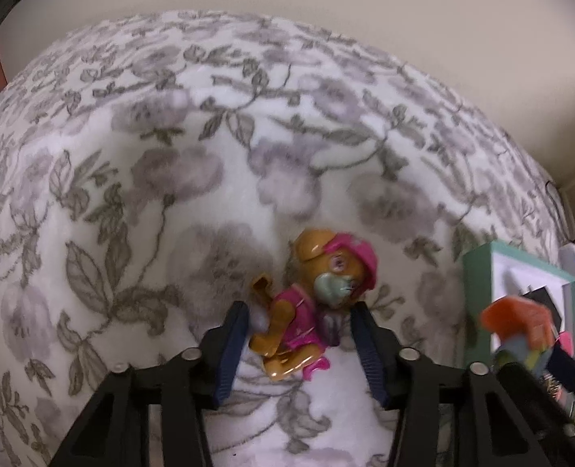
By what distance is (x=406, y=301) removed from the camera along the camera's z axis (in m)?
0.139

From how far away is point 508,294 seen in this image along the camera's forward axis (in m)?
0.154

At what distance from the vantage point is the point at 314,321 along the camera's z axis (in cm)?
10.6

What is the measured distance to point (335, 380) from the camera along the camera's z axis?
11.5cm

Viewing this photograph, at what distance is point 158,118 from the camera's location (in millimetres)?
160

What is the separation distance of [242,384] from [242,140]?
0.152m

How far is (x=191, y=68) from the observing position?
7.58 inches

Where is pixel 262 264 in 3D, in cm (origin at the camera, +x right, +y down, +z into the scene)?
(-1.3, 1.7, 13.3)

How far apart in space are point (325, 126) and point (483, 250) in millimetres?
153

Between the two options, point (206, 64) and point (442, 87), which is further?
point (442, 87)

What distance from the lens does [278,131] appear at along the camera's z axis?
0.551 ft

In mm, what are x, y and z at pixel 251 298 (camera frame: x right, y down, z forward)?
(-19, 34, 125)

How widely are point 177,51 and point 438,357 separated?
1.237 feet

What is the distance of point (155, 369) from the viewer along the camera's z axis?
6.8 cm

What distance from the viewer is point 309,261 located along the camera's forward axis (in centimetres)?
11.2

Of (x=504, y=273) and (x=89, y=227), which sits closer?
(x=89, y=227)

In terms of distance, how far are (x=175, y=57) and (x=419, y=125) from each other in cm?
27.1

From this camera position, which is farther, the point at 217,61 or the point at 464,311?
the point at 217,61

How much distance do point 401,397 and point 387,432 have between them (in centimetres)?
8.6

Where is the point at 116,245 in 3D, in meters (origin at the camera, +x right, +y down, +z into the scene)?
(-0.101, 0.006, 0.121)

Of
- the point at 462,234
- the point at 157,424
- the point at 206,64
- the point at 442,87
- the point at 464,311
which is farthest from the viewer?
the point at 442,87

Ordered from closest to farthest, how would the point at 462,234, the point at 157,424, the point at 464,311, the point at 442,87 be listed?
the point at 157,424, the point at 464,311, the point at 462,234, the point at 442,87

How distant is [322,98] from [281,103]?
0.040 m
